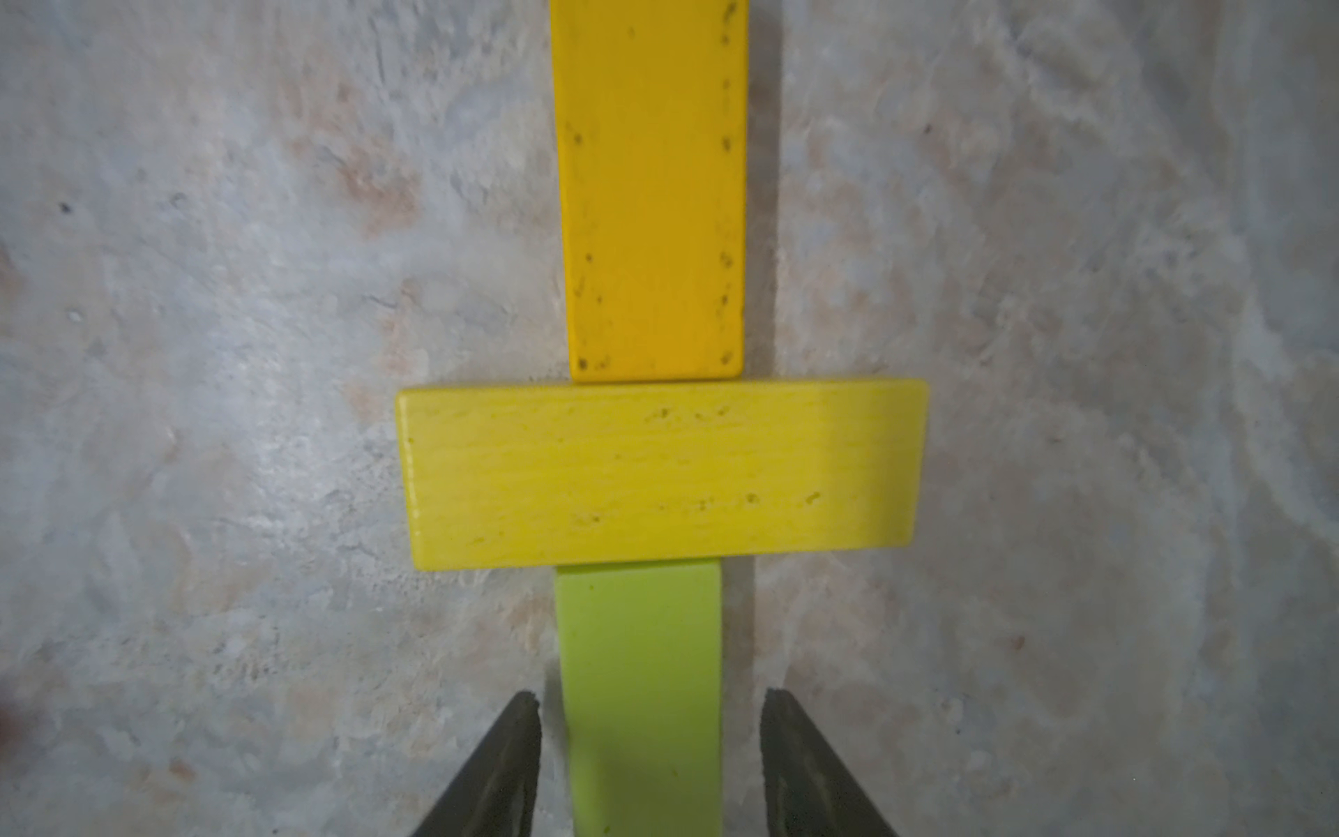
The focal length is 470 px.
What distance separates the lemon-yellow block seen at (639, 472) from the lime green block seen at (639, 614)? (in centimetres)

Close to 2.3 cm.

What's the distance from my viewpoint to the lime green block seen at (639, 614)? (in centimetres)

Its depth is about 8.2 cm.

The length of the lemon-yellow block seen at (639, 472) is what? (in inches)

Somewhere around 3.6 in.

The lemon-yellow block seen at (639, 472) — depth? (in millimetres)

83 mm.

